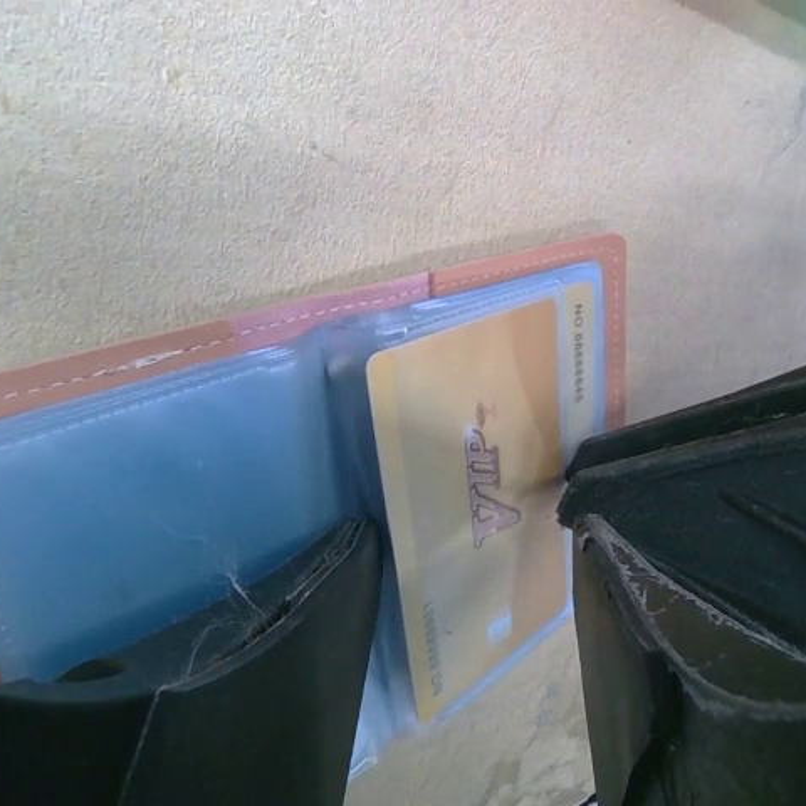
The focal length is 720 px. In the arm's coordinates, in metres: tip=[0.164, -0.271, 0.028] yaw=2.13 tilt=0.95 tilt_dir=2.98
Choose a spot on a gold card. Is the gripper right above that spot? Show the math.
Gold card: pixel (471, 410)
Spot straight below the gripper: (434, 517)
Error right in the picture ≈ 0.009 m
Error up in the picture ≈ 0.022 m
Picture right, in the arm's axes = (cos(yaw), sin(yaw)) = (cos(2.13), sin(2.13)) = (-0.531, 0.848)
Picture up, in the arm's axes = (-sin(yaw), cos(yaw)) = (-0.848, -0.531)
Move = error right × picture right + error up × picture up = 0.009 × (-0.531, 0.848) + 0.022 × (-0.848, -0.531) = (-0.023, -0.004) m
New position = tip + move = (0.164, -0.271) + (-0.023, -0.004) = (0.141, -0.275) m
Distance to move = √((-0.023)² + (-0.004)²) = 0.023 m
Lined up (within 0.02 m)? 0.023 ≥ 0.02, so no
